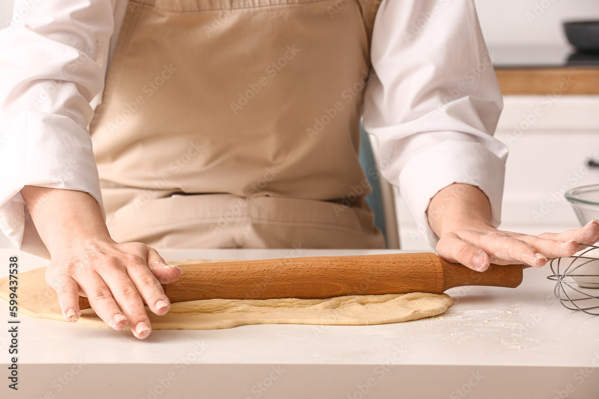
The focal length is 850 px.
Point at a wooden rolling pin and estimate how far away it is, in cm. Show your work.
Position in the image: (330, 277)
Edges: (82, 298), (519, 271)
Span in pixels = √((519 − 82)² + (298 − 271)²) = 438 px
True span ≈ 38.0 cm
Depth = focal length × true span / span in pixels = 850 × 38.0 / 438 = 73.7 cm
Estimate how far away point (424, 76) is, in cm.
93.5
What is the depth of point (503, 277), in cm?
75.1
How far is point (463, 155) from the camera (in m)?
0.865
